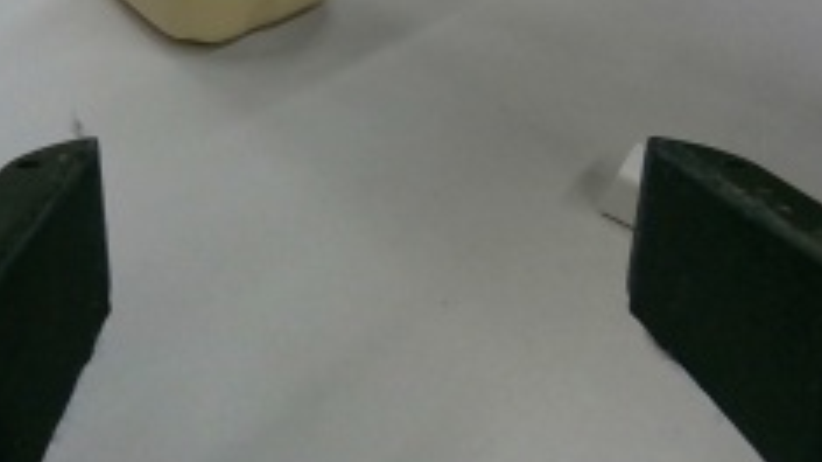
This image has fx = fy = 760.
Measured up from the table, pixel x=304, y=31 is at 0 mm.
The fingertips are 95 mm off the table.
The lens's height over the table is 176 mm.
